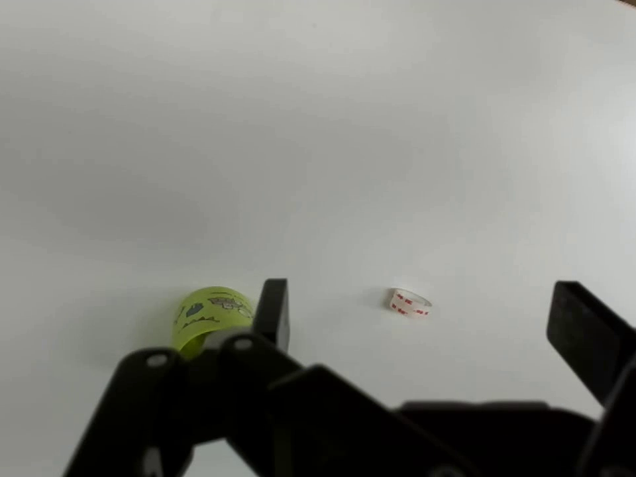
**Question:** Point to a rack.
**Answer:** Not in the image.

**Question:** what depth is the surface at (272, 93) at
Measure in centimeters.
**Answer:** 45.7

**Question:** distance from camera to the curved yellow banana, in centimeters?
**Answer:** Can't see any curved yellow banana.

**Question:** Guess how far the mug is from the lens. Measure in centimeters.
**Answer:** 44.8

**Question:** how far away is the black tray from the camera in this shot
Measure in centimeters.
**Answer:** Not visible.

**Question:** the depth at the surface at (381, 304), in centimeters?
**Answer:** 55.4

